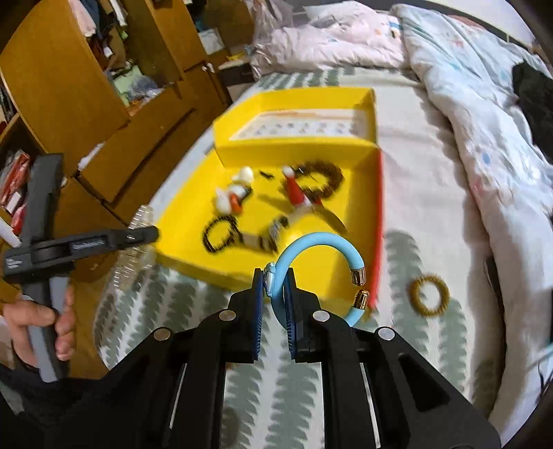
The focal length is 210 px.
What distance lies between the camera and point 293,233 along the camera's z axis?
0.982ft

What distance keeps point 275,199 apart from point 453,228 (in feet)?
0.964

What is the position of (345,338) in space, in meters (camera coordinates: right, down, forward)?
(0.025, 0.040, 0.063)

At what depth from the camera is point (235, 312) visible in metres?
0.078

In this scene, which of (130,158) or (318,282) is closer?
(318,282)

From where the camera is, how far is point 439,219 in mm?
252

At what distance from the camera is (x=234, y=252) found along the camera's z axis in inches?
12.17

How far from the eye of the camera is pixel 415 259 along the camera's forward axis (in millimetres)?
231

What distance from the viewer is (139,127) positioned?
0.832 metres

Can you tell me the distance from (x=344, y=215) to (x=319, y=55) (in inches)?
28.82

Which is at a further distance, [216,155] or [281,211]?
[216,155]

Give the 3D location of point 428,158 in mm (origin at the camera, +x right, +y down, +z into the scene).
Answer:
(297, -120, 318)

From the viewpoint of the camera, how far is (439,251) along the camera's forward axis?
0.745 ft

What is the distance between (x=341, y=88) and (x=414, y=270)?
48.1 centimetres

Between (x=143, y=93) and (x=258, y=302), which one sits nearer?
(x=258, y=302)

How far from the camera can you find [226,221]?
1.158 feet

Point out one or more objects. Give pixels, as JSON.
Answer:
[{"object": "gold ring-shaped hair tie", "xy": [429, 294]}]

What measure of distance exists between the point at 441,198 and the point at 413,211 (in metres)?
0.065
